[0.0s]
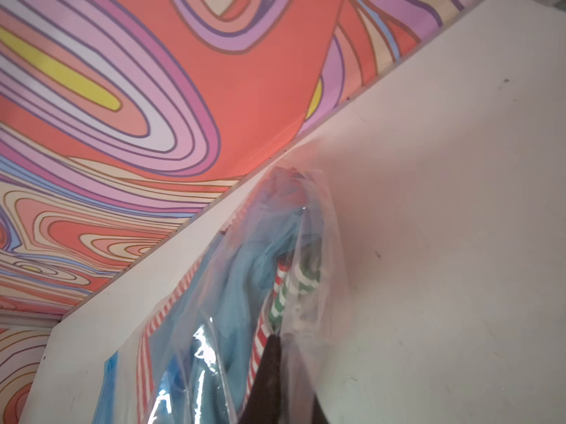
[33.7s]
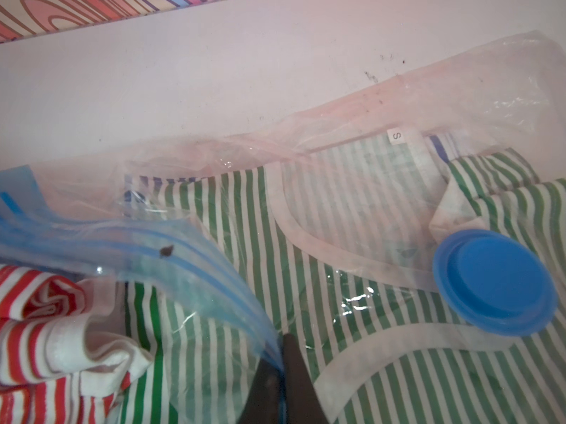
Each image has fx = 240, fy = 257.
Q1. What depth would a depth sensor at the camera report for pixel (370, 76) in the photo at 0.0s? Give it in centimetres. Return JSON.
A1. {"estimate_cm": 31.5}

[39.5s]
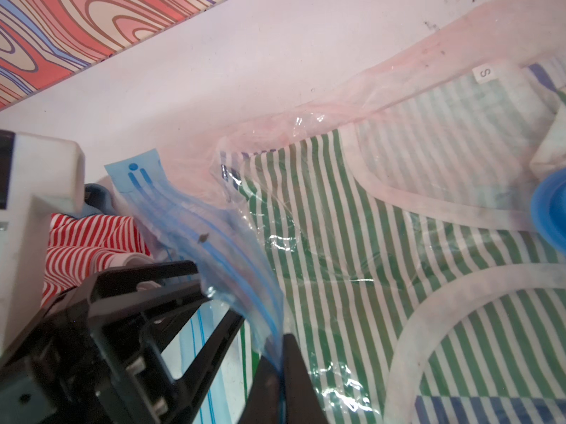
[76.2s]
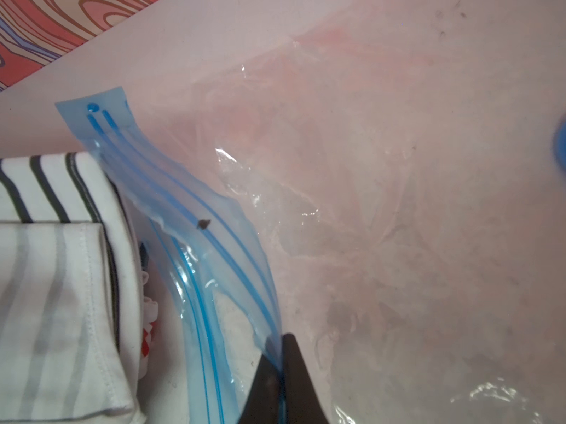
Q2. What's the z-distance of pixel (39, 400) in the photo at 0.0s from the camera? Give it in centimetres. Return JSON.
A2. {"estimate_cm": 51.9}

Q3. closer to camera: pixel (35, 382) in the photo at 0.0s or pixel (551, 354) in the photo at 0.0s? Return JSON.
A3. {"estimate": "pixel (551, 354) in the photo at 0.0s"}

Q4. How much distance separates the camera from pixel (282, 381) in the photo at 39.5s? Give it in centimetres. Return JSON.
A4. {"estimate_cm": 7.1}

